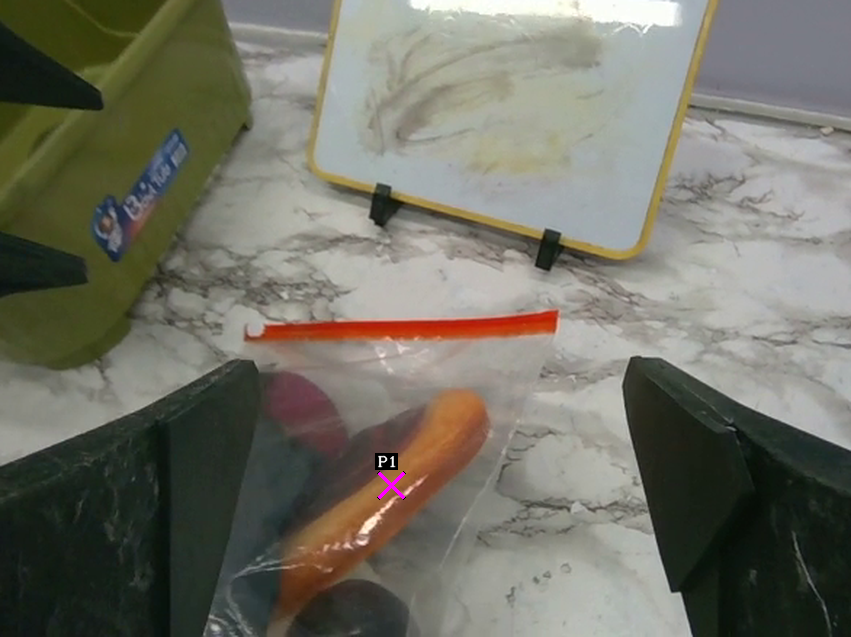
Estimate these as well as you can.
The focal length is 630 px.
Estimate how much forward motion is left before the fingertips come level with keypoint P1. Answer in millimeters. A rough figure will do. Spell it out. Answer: Forty-seven millimetres.
